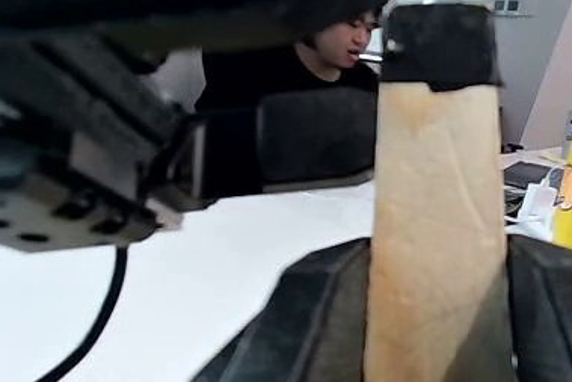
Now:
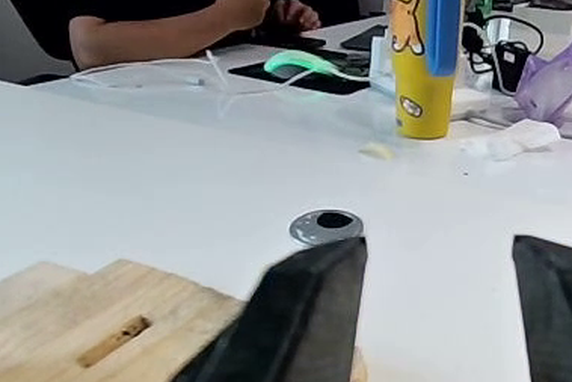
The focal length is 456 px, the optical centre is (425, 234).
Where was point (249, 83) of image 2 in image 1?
hidden
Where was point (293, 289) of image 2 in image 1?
on the gripper
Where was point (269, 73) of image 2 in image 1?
hidden
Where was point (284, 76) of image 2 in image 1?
hidden
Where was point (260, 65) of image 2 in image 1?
hidden
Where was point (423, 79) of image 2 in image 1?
out of view
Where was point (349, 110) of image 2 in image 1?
hidden
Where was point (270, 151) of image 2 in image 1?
hidden
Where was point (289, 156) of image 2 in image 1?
hidden
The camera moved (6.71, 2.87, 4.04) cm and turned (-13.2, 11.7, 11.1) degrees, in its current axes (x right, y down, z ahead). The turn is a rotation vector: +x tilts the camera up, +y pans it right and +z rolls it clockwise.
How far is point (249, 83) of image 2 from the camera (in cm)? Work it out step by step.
In image 1: hidden, so can't triangulate
Estimated depth: about 73.8 cm
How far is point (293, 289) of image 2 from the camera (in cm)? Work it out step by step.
In image 1: it moves with the camera, so can't triangulate
Estimated depth: about 7.1 cm
